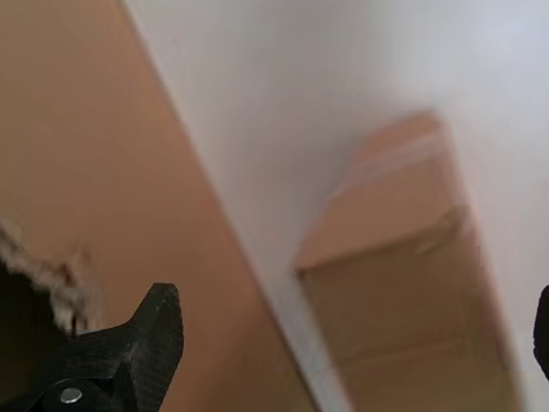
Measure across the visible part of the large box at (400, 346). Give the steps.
Real size ≈ 4.6 cm
Opposite edges: (336, 365), (498, 318)
Apparent size = sqrt((498 - 336)^2 + (365 - 318)^2) = 169 px
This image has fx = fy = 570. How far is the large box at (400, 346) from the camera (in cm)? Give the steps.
Distance from the camera = focal length * real size / apparent size = 570 * 4.6 / 169 = 15.5 cm
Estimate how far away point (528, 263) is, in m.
0.401
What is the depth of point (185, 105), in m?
0.379
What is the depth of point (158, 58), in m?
0.366
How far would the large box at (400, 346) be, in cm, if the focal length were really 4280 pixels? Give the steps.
Distance from the camera = focal length * real size / apparent size = 4280 * 4.6 / 169 = 116.5 cm
